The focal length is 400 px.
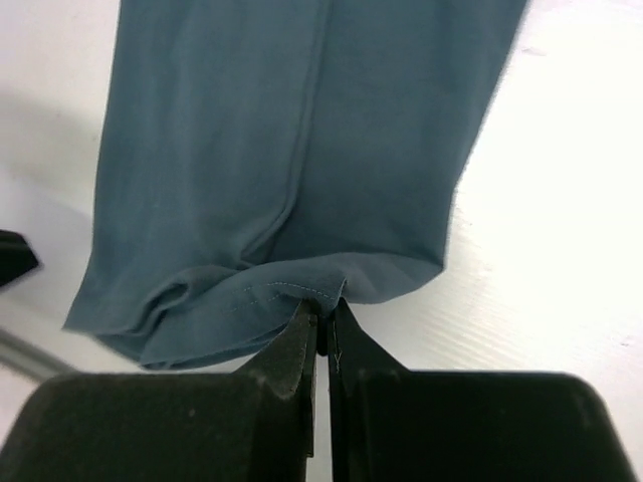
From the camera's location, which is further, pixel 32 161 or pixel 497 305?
pixel 32 161

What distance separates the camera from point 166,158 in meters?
0.230

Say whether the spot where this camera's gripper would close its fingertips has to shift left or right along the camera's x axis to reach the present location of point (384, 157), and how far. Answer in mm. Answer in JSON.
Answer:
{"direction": "right", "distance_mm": 32}

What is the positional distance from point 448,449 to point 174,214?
224mm

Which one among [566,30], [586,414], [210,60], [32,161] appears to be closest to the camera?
[586,414]

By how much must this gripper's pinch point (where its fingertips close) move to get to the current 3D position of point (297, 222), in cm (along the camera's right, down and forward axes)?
(-1.4, -3.5, 6.8)

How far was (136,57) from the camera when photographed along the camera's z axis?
231 millimetres

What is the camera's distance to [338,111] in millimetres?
206

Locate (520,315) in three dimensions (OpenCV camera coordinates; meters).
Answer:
(0.098, 0.036, 0.198)

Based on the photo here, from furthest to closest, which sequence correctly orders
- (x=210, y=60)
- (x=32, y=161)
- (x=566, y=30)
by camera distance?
(x=32, y=161), (x=210, y=60), (x=566, y=30)

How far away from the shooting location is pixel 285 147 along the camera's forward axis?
21.1cm

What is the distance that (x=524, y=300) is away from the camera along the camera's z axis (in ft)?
0.647

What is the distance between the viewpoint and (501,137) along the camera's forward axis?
0.191m

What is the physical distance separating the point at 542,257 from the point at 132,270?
230mm

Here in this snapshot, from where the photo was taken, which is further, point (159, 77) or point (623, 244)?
point (159, 77)

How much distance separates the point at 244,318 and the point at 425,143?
0.121m

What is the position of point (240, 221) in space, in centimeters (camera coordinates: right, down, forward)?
(-4.7, -1.2, 21.7)

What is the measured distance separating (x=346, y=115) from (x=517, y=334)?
14.3cm

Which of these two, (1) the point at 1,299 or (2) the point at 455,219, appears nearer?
(2) the point at 455,219

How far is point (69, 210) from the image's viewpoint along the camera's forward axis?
25.8 centimetres

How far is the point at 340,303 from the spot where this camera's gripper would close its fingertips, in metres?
0.017

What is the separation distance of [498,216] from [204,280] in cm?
14.8

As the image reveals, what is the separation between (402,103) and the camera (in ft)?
0.650

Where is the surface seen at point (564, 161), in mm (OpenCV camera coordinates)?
(113, -39, 186)

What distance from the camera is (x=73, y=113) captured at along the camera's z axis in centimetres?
24.9

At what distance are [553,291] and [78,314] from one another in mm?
280

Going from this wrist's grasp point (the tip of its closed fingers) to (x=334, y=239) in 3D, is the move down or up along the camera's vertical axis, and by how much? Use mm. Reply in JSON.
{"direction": "up", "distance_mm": 26}
